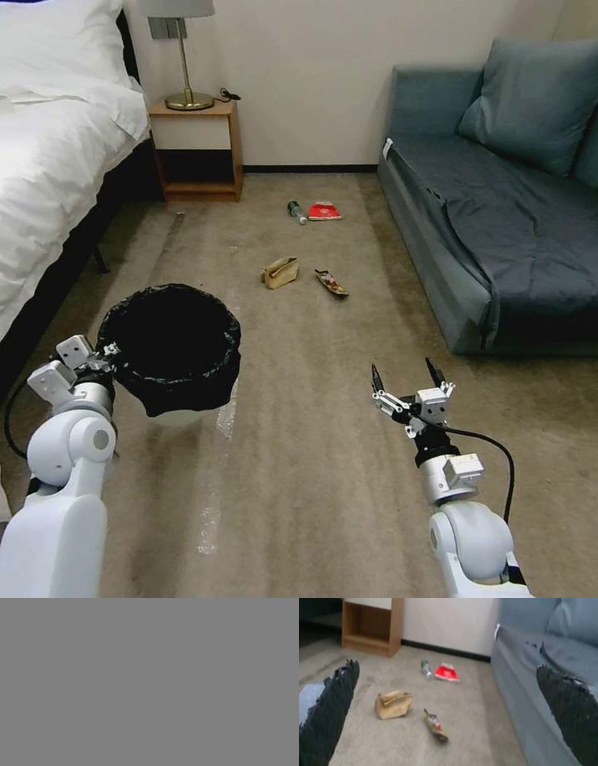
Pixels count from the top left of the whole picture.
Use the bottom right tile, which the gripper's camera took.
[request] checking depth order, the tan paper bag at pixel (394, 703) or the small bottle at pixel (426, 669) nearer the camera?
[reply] The tan paper bag
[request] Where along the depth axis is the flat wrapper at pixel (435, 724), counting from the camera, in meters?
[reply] 0.927 m
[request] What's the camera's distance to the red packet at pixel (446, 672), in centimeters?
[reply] 143.0 cm
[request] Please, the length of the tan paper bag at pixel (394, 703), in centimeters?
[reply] 16.9 cm
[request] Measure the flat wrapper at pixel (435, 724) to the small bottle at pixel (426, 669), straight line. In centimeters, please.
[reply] 53.3 cm
